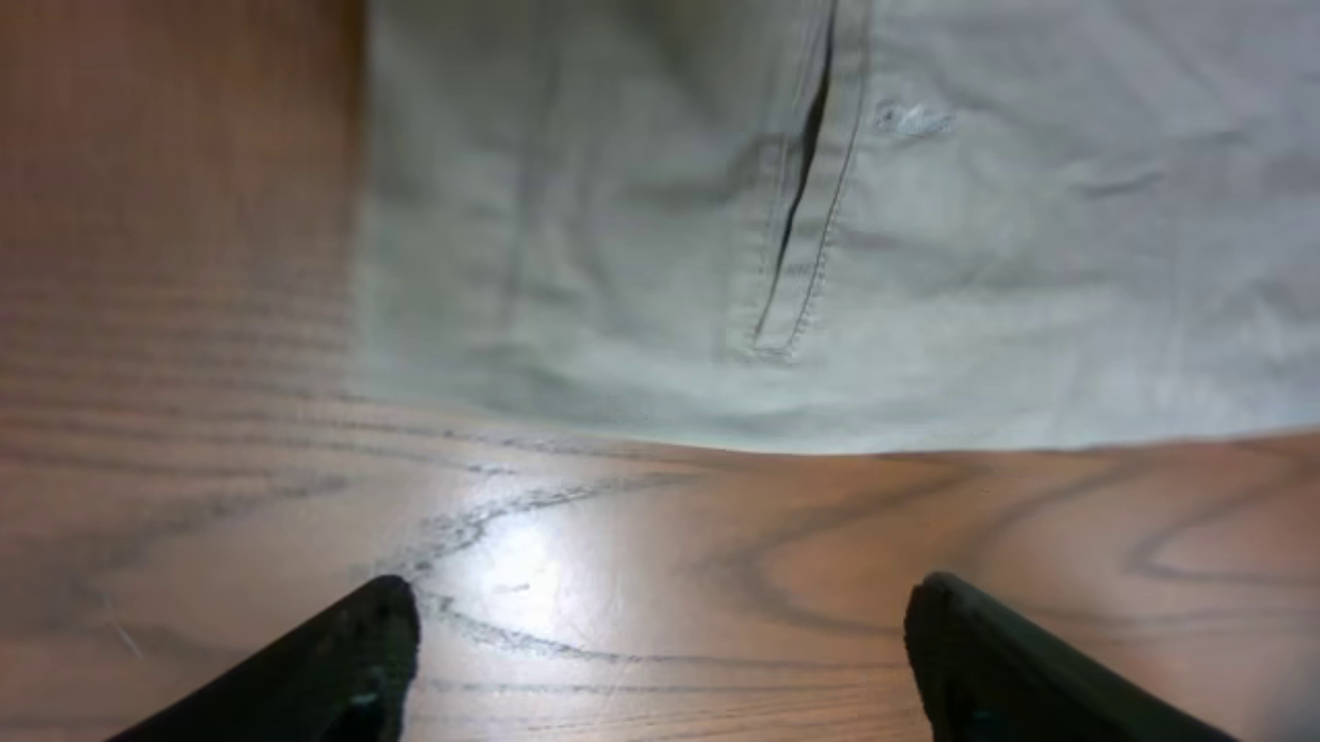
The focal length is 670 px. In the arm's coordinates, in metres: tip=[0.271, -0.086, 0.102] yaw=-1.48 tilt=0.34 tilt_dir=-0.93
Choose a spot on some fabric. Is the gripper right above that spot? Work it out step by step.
Fabric: at (768, 225)
Spot straight below the gripper: (552, 383)
Gap right in the image ≈ 0.066 m
Gap up in the image ≈ 0.045 m
Image right, in the arm's axes = (cos(yaw), sin(yaw)) = (cos(-1.48), sin(-1.48)) = (0.091, -0.996)
Image up, in the arm's axes = (-sin(yaw), cos(yaw)) = (0.996, 0.091)
Move = gap right · image right + gap up · image up = 0.066 · (0.091, -0.996) + 0.045 · (0.996, 0.091) = (0.051, -0.062) m
Goal = tip + move = (0.271, -0.086) + (0.051, -0.062) = (0.322, -0.148) m
Distance to move = √(0.051² + (-0.062)²) = 0.080 m
Lined up (within 0.02 m)? 0.080 ≥ 0.02, so no
